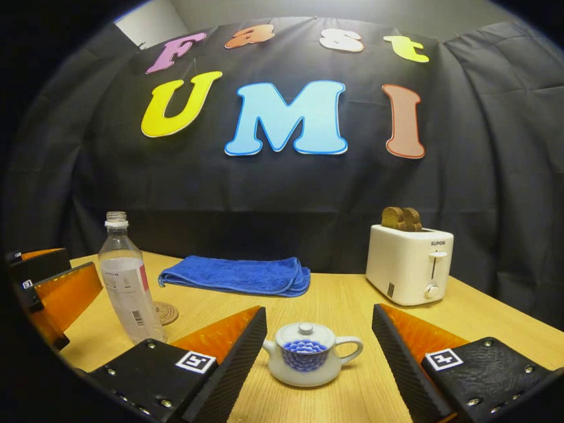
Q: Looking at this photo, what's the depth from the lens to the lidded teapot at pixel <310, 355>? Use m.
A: 0.15 m or so.
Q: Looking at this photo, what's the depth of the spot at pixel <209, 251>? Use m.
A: 0.62 m or so.
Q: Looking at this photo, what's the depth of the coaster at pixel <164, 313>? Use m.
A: 0.28 m or so.
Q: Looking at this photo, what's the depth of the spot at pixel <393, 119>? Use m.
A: 0.56 m or so.
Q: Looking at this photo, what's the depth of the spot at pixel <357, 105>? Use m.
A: 0.57 m or so.
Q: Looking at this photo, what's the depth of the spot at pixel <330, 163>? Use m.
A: 0.57 m or so.
